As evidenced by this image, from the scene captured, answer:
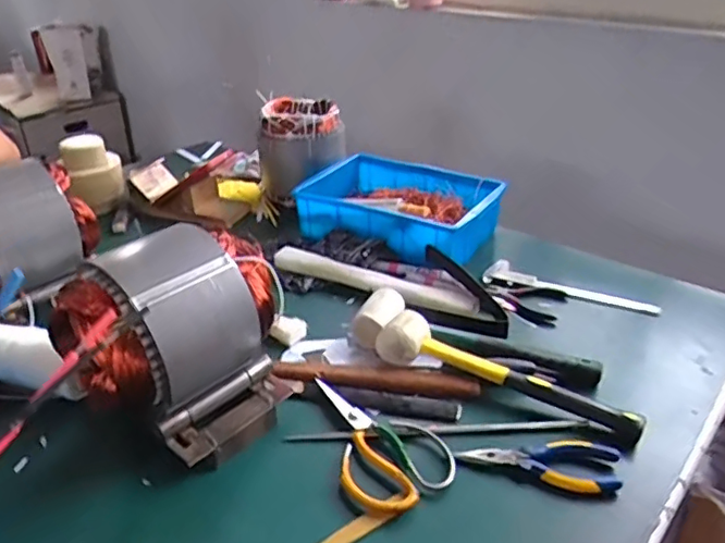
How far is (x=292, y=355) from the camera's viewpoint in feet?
2.45

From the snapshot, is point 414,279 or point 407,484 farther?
point 414,279

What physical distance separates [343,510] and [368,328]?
243 millimetres

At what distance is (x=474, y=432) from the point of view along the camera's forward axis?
2.067 ft

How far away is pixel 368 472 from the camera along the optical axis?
58.0 cm

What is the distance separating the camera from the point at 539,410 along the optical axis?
2.163 feet

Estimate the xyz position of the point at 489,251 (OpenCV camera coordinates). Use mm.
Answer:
(215, -33, 1048)

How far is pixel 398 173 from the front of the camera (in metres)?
1.12

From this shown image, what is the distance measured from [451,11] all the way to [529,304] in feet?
3.29

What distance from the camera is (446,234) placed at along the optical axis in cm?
88.3

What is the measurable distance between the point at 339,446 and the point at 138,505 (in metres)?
0.19

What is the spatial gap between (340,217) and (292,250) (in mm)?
110

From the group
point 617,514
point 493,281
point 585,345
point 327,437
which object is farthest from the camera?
point 493,281

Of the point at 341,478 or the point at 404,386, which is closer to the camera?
the point at 341,478

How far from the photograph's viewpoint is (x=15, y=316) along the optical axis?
780 millimetres

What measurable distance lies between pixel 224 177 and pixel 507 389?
0.81 m

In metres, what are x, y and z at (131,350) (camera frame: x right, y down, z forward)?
(-0.194, 0.067, 0.516)

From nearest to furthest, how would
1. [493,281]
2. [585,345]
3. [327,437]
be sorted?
[327,437], [585,345], [493,281]

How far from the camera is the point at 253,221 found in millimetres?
1121

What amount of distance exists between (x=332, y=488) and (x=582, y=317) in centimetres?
43.3

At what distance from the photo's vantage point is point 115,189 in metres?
1.13

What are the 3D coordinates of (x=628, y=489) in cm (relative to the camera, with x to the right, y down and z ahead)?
(24.8, 20.3, 57.6)

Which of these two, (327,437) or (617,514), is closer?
(617,514)
